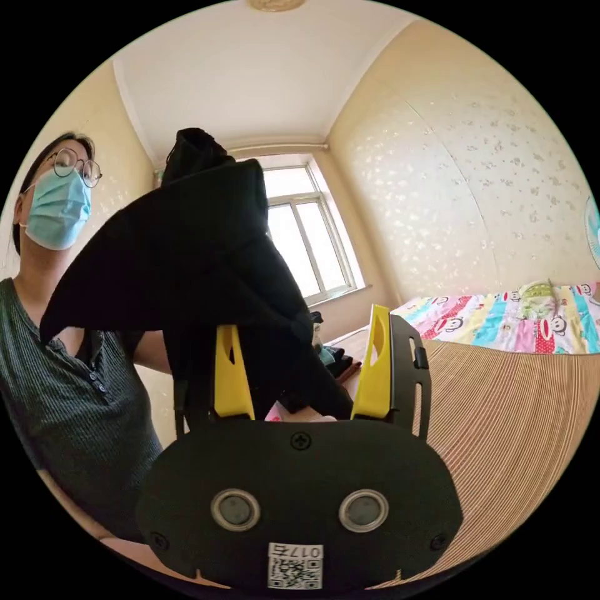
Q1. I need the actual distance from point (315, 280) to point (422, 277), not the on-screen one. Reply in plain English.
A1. Point (315, 280) and point (422, 277) sit about 4.3 feet from each other.

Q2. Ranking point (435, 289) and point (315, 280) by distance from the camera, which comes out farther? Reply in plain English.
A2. Checking point (435, 289) against point (315, 280), the farther from the camera turns out to be point (315, 280).

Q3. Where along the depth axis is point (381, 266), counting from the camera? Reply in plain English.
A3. Point (381, 266) has a depth from the camera of 7.1 feet.

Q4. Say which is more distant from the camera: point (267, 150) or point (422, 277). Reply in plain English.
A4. From the camera's viewpoint, the farther of point (267, 150) and point (422, 277) is point (267, 150).

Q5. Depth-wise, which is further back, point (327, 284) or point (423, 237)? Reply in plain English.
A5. Of point (327, 284) and point (423, 237), the one farther from the camera is point (327, 284).

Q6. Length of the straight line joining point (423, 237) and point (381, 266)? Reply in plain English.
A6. In the real scene, point (423, 237) and point (381, 266) are separated by 2.5 feet, point to point.

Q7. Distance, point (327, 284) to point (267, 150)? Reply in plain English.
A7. A straight line from point (327, 284) to point (267, 150) would be 7.1 feet long.

